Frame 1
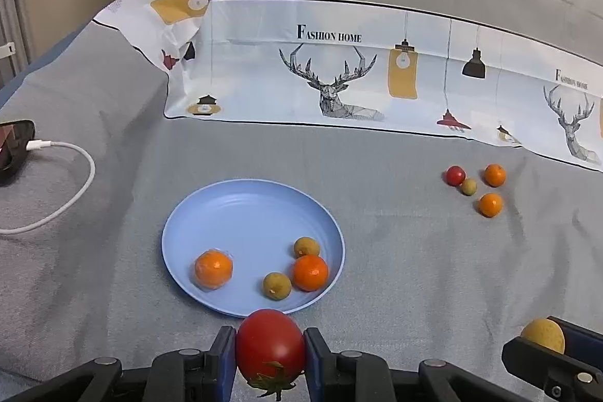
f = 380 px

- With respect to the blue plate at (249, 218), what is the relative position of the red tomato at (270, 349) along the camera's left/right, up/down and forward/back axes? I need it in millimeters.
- 26 millimetres right, then 67 millimetres down, then 322 millimetres back
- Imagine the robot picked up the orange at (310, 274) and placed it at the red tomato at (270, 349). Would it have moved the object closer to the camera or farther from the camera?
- Closer
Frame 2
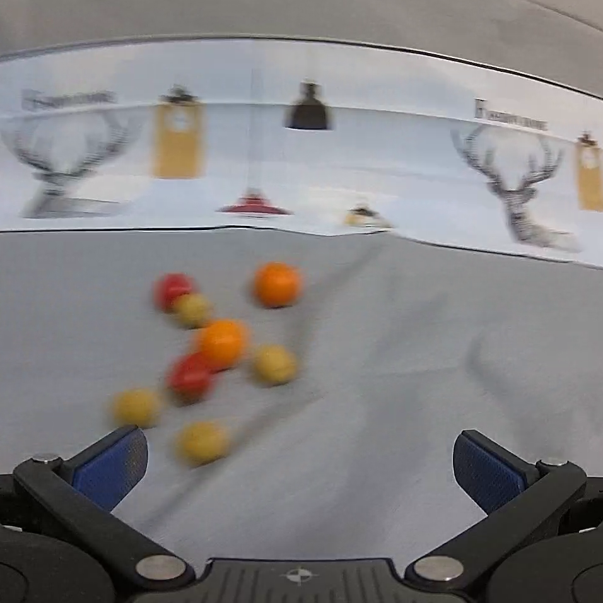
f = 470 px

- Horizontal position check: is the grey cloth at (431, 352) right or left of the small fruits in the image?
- Right
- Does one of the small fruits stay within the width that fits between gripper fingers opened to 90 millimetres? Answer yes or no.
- Yes
